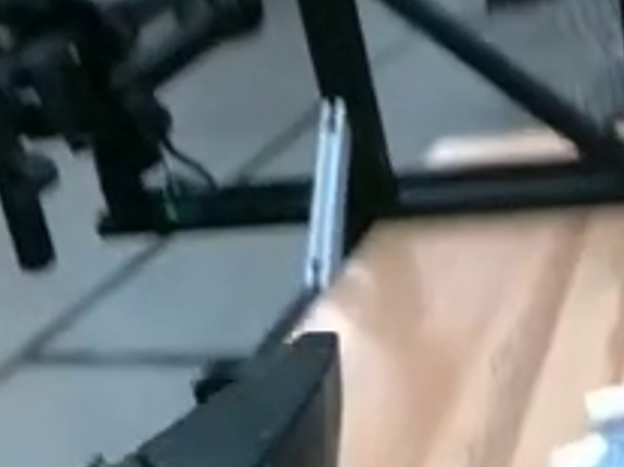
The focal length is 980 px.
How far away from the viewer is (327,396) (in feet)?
0.309

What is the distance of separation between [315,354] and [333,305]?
590 mm

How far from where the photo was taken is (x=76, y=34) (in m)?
0.815

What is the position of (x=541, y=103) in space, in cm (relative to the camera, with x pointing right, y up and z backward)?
(17.4, 9.8, -71.8)

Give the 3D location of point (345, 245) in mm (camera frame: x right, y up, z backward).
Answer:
(28, -9, -771)

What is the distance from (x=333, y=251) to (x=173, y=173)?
248mm

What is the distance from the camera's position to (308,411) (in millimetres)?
88

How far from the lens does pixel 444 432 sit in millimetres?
521

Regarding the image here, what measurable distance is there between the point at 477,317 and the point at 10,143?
0.383 meters

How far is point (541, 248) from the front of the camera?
0.688 meters

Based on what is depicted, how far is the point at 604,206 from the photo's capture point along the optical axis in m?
0.722

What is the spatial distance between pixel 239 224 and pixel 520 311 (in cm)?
33.2

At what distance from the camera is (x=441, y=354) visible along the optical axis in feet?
1.953

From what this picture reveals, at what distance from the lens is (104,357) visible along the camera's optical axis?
8.313 ft

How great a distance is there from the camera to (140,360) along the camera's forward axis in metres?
2.486

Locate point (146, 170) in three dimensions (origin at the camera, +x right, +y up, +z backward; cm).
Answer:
(-14.5, 5.7, -89.1)
